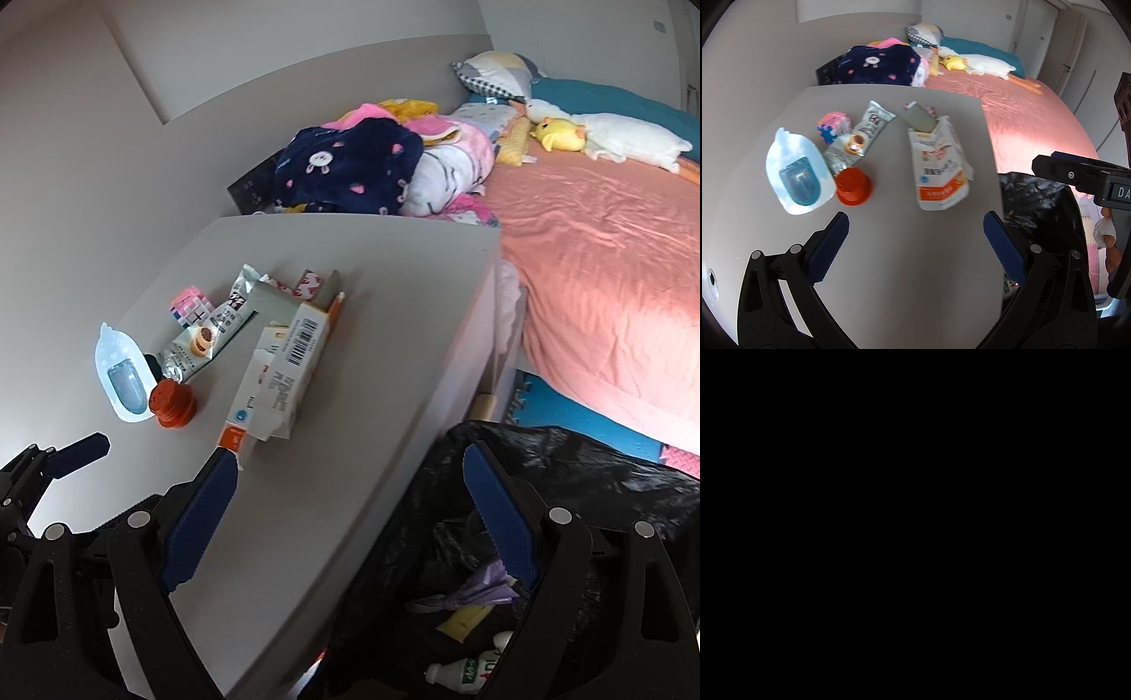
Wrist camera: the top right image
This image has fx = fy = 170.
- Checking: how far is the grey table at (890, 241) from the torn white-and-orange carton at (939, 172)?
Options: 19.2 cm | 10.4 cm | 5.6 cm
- 10.4 cm
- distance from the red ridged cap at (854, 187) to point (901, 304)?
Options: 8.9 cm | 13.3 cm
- 13.3 cm
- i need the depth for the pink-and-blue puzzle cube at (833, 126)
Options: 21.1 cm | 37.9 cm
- 21.1 cm
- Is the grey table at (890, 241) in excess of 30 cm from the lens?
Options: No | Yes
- No
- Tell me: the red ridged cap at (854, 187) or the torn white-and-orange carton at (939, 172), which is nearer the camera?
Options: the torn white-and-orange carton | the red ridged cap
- the red ridged cap
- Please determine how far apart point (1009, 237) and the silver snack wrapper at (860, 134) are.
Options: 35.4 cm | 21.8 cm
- 21.8 cm
